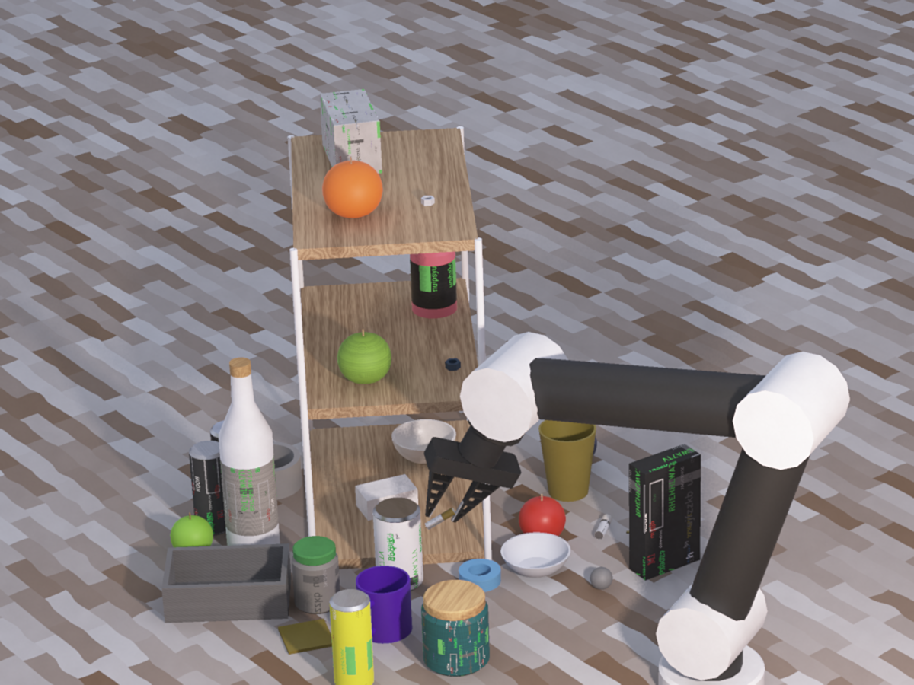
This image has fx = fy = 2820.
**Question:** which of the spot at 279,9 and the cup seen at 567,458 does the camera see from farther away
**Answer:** the spot at 279,9

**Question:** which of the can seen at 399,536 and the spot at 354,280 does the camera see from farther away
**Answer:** the spot at 354,280

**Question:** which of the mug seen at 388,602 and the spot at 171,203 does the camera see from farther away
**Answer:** the spot at 171,203

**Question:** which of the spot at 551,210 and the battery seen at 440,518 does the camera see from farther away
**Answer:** the spot at 551,210

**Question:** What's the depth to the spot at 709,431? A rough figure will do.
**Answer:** 352 centimeters

